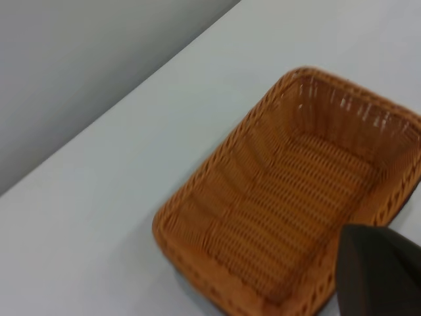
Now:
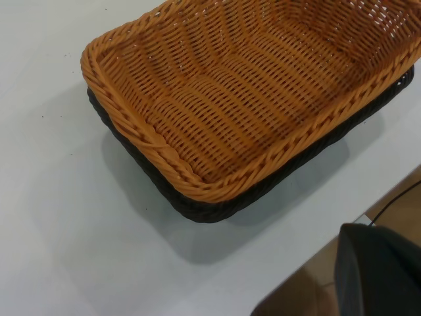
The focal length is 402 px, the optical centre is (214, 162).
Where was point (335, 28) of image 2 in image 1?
[346, 137]
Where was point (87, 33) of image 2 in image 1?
[141, 170]
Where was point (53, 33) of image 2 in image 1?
[114, 177]
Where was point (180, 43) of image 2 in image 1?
[222, 185]
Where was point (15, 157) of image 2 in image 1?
[108, 296]
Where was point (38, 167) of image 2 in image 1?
[128, 302]
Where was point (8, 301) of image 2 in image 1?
out of view
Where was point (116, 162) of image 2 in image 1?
[188, 286]
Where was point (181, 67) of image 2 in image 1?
[226, 201]
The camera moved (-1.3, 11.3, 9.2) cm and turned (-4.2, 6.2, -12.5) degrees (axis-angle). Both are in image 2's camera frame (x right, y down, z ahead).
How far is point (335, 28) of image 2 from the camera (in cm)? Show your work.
Same point in image 1: (346, 137)
Lens distortion: small
With the camera's turn undone = (346, 137) rotated by (4.2, -6.2, 12.5) degrees = (305, 133)
Disparity in y = 133 - 28 = 105 px
Pixels from centre = 133 - 162 = -29 px
Depth = (focal length · move down - pixels from centre · move ahead) / disparity = (402 · 11.3 - (-29) · 9.2) / 105 = (4542.6 - (-266.8)) / 105 = 4809.4 / 105 = 45.8 cm
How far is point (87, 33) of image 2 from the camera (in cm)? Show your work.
Same point in image 1: (141, 170)
Lens distortion: small
With the camera's turn undone = (141, 170) rotated by (4.2, -6.2, 12.5) degrees = (98, 119)
Disparity in y = 119 - 33 = 86 px
Pixels from centre = 119 - 162 = -43 px
Depth = (focal length · move down - pixels from centre · move ahead) / disparity = (402 · 11.3 - (-43) · 9.2) / 86 = (4542.6 - (-395.6)) / 86 = 4938.2 / 86 = 57.4 cm
